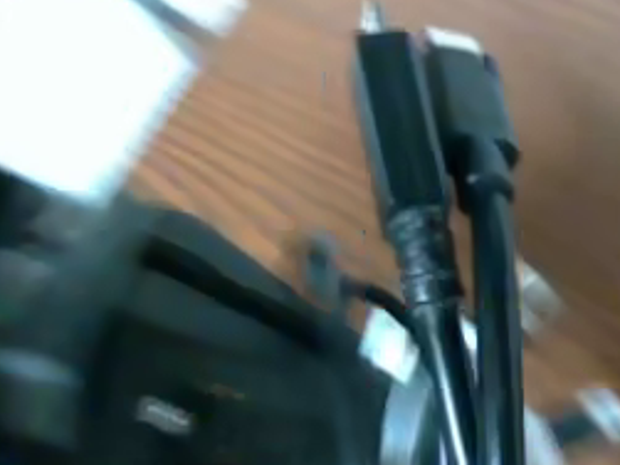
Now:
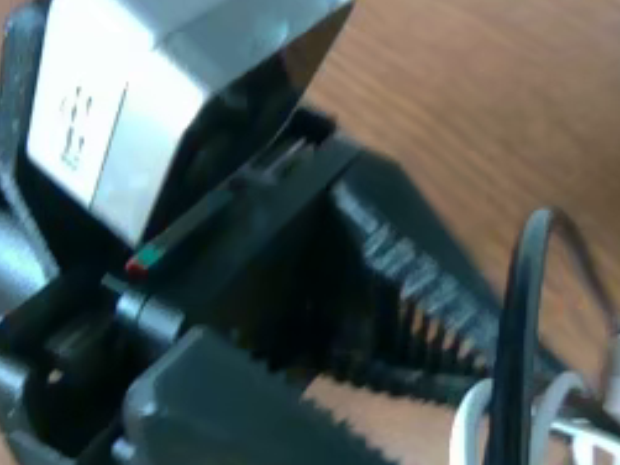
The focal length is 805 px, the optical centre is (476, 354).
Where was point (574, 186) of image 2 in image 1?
[560, 236]
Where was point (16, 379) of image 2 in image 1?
moved
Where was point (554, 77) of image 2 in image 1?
[522, 118]
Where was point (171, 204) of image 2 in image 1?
moved
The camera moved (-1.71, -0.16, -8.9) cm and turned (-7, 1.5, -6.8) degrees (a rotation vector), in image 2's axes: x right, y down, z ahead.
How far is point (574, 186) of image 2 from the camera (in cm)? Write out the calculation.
Same point in image 1: (560, 236)
Lens distortion: small
With the camera's turn undone = (560, 236) rotated by (7, -1.5, 6.8) degrees = (560, 144)
Shift in y = 144 - 186 = -42 px
Pixels from centre = 144 - 354 = -210 px
Depth = (focal length × move down - pixels from centre × move ahead) / shift = (805 × (-0.16) - (-210) × (-8.9)) / (-42) = (-128.8 - 1869) / (-42) = -1997.8 / (-42) = 47.6 cm
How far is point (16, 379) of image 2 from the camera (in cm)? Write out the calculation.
Same point in image 1: it moved, so can't triangulate
Depth by eye ≈ 13.4 cm
